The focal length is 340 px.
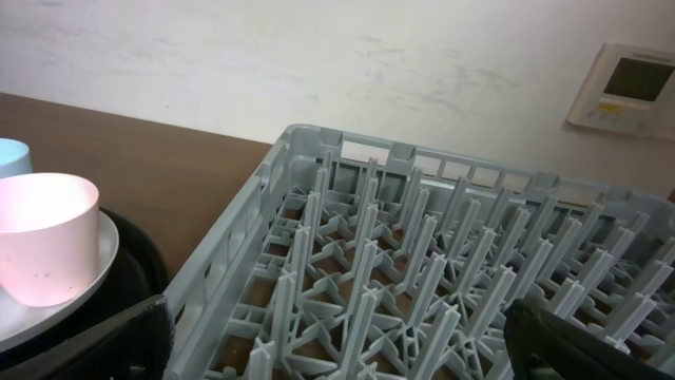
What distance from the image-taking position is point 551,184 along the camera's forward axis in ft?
1.457

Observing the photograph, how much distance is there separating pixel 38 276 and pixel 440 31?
55.5 centimetres

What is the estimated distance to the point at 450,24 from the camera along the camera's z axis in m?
0.514

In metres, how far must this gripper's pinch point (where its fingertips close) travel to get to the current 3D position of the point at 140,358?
0.049

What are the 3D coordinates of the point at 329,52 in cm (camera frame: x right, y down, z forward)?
(-0.8, -21.9, 54.9)

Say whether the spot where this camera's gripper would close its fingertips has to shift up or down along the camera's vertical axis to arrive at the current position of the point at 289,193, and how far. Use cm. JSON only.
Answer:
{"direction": "up", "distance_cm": 2.8}

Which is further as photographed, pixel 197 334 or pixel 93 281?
pixel 93 281

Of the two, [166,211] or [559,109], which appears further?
[559,109]

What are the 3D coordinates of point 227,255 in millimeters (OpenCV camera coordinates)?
(-77, 49, 247)

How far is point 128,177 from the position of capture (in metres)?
0.453

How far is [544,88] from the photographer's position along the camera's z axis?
541mm

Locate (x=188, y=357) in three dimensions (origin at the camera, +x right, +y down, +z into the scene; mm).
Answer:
(-85, 98, 198)

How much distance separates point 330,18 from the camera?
0.527 metres

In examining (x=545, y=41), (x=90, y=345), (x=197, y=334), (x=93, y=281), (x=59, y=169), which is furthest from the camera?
(x=545, y=41)

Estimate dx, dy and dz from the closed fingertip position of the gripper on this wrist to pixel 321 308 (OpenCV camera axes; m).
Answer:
(-0.011, 0.068, 0.198)

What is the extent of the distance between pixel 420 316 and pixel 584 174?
0.502 m

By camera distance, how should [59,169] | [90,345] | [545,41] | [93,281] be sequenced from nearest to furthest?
[90,345] → [93,281] → [59,169] → [545,41]

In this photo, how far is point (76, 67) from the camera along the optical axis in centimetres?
60.1

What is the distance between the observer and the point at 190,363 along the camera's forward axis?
20.4cm

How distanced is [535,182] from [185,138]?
0.544 metres

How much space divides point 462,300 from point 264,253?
19.7 cm

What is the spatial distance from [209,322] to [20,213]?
17.8cm

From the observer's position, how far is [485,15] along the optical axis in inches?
19.84

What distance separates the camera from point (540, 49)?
1.693 ft

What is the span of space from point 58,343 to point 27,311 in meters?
0.040

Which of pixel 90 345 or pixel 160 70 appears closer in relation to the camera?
pixel 90 345

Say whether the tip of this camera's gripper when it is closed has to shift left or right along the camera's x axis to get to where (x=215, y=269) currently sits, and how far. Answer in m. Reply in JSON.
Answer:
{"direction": "left", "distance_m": 0.081}
